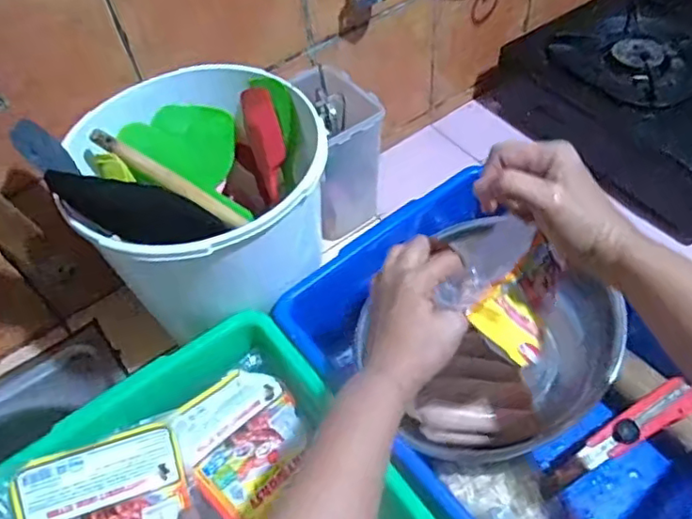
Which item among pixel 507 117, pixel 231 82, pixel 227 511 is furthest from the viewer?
pixel 507 117

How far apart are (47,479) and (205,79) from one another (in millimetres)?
406

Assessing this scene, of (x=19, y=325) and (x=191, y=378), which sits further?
(x=19, y=325)

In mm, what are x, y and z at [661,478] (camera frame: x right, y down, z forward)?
(315, 218, 585)

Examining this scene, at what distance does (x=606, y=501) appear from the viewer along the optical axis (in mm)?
578

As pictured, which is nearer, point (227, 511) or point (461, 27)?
point (227, 511)

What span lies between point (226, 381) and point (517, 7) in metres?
0.723

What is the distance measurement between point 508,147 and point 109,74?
391 mm

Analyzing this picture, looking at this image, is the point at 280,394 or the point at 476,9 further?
the point at 476,9

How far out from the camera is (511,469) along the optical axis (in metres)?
0.533

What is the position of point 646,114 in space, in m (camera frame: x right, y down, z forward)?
(0.412, -0.199, 0.805)

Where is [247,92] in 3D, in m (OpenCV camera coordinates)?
(-0.104, -0.176, 0.635)

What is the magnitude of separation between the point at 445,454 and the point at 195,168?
1.316 feet

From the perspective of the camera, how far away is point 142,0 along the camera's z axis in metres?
0.563

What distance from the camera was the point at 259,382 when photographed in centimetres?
57.3

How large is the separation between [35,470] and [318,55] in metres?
0.539

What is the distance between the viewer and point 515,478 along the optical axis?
1.724ft

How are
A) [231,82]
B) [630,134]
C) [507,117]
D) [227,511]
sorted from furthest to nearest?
[507,117] > [630,134] > [231,82] > [227,511]

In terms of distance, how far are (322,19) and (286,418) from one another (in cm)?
45.3

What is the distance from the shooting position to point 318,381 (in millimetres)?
538

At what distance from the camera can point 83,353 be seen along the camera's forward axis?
721 mm

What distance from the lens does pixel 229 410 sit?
0.551 meters

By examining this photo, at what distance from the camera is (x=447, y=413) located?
1.814 ft
